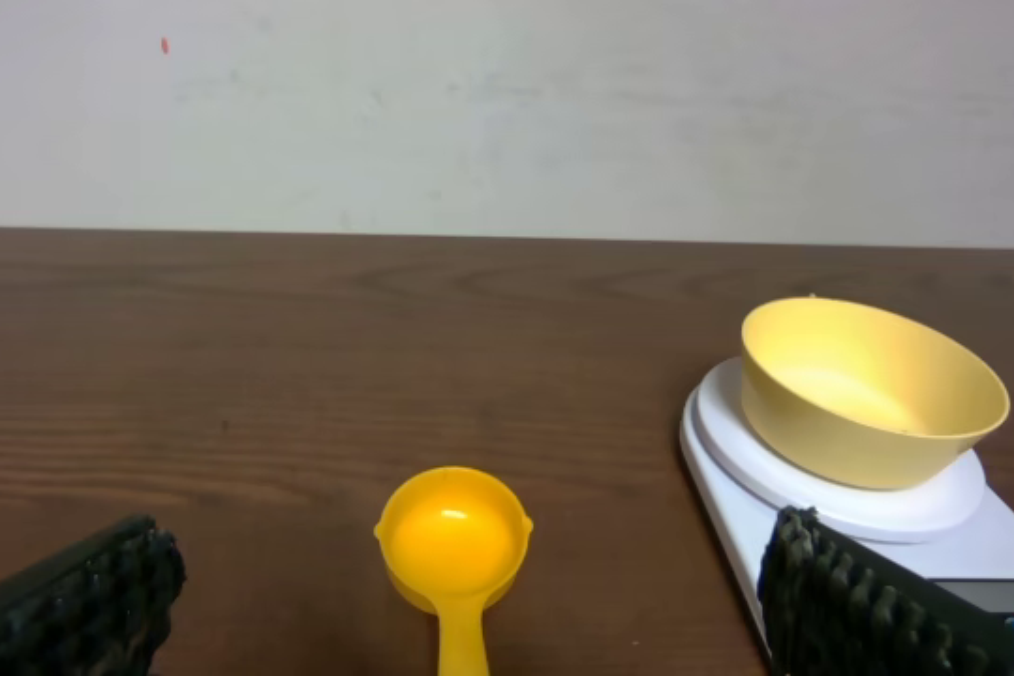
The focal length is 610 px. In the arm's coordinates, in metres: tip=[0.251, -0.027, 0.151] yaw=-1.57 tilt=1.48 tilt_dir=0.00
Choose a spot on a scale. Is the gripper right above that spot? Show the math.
Scale: at (941, 526)
Spot straight below the gripper: below the picture
Offset right in the picture ≈ 0.219 m
Offset up in the picture ≈ 0.126 m
Picture right, in the arm's axes = (cos(yaw), sin(yaw)) = (cos(-1.57), sin(-1.57)) = (0.001, -1.000)
Picture up, in the arm's axes = (-sin(yaw), cos(yaw)) = (1.000, 0.001)
Move = offset right * picture right + offset up * picture up = 0.219 * (0.001, -1.000) + 0.126 * (1.000, 0.001) = (0.126, -0.219) m
Goal = tip + move = (0.251, -0.027) + (0.126, -0.219) = (0.377, -0.246) m
Distance to move = sqrt(0.126^2 + (-0.219)^2) = 0.253 m
Lined up (within 0.02 m)? 0.253 >= 0.02, so no
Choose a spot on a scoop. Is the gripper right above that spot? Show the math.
Scoop: at (453, 528)
Spot straight below the gripper: below the picture
Offset right in the picture ≈ -0.002 m
Offset up in the picture ≈ 0.136 m
Picture right, in the arm's axes = (cos(yaw), sin(yaw)) = (cos(-1.57), sin(-1.57)) = (0.001, -1.000)
Picture up, in the arm's axes = (-sin(yaw), cos(yaw)) = (1.000, 0.001)
Move = offset right * picture right + offset up * picture up = -0.002 * (0.001, -1.000) + 0.136 * (1.000, 0.001) = (0.136, 0.002) m
Goal = tip + move = (0.251, -0.027) + (0.136, 0.002) = (0.387, -0.025) m
Distance to move = sqrt(0.136^2 + 0.002^2) = 0.136 m
Lined up (within 0.02 m)? 0.136 >= 0.02, so no
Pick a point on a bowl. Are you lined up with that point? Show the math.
Bowl: at (874, 397)
Spot straight below the gripper: below the picture
Offset right in the picture ≈ 0.228 m
Offset up in the picture ≈ 0.207 m
Picture right, in the arm's axes = (cos(yaw), sin(yaw)) = (cos(-1.57), sin(-1.57)) = (0.001, -1.000)
Picture up, in the arm's axes = (-sin(yaw), cos(yaw)) = (1.000, 0.001)
Move = offset right * picture right + offset up * picture up = 0.228 * (0.001, -1.000) + 0.207 * (1.000, 0.001) = (0.207, -0.228) m
Goal = tip + move = (0.251, -0.027) + (0.207, -0.228) = (0.458, -0.255) m
Distance to move = sqrt(0.207^2 + (-0.228)^2) = 0.308 m
Lined up (within 0.02 m)? 0.308 >= 0.02, so no
